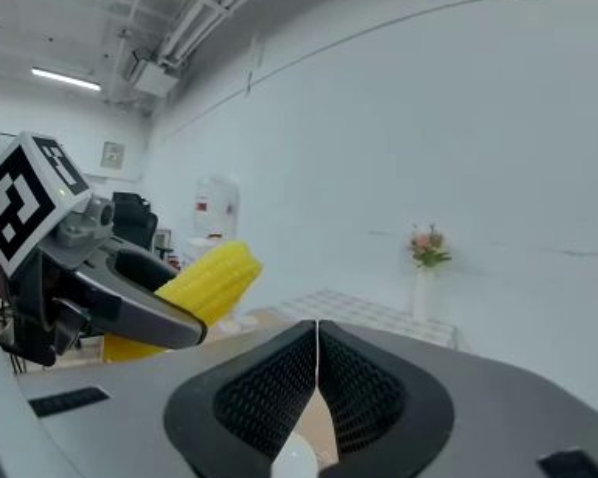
From the viewpoint of this photo, the surface at (x=185, y=236) is 241 cm away.
The camera depth at the surface at (x=266, y=185) is 147 cm.
From the viewpoint of this photo, the surface at (x=319, y=151) is 116 cm away.
From where the picture was taken, the surface at (x=269, y=93) is about 147 cm away.
